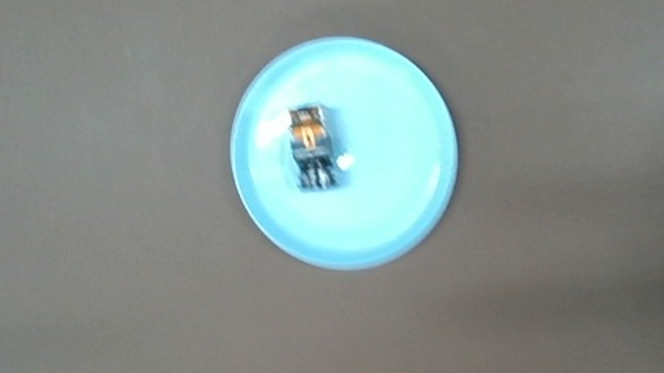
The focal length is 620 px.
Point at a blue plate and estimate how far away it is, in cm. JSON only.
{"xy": [391, 125], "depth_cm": 51.4}
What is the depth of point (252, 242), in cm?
54.5
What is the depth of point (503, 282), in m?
0.55
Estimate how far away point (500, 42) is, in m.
0.51
